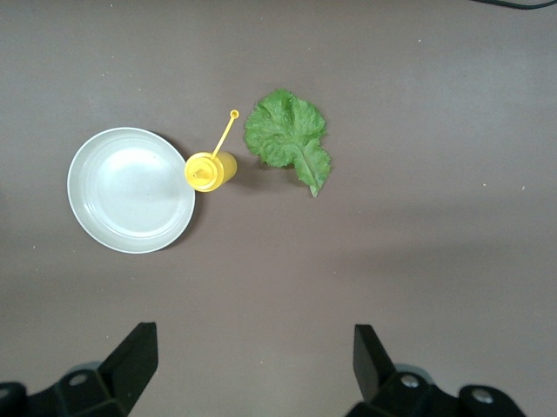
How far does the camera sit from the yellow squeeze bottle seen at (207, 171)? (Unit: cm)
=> Roughly 39.5 centimeters from the viewpoint.
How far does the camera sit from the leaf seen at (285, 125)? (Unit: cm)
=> Roughly 51.1 centimeters from the viewpoint.
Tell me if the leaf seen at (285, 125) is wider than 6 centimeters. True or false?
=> True.
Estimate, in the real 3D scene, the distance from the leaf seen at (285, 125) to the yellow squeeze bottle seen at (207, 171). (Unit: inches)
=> It comes to 6.7 inches.
